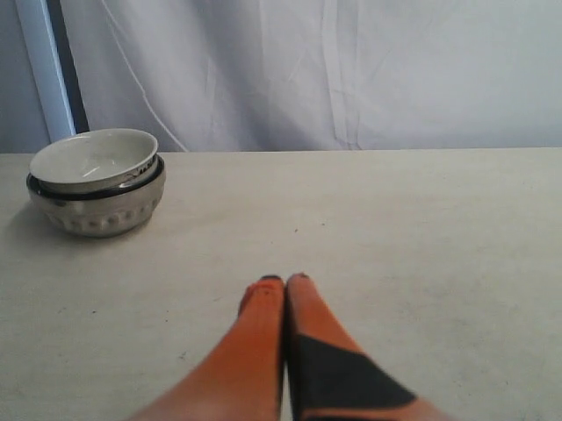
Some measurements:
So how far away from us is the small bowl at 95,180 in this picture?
Around 41.5 cm.
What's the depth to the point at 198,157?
Around 67.0 cm.
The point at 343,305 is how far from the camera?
Around 38.3 cm.
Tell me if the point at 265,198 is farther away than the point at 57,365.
Yes.
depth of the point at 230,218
Around 51.1 cm.
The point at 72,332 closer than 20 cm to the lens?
No.
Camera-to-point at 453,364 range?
Around 33.0 cm.
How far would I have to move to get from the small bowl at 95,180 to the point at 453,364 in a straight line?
Around 34.9 cm.
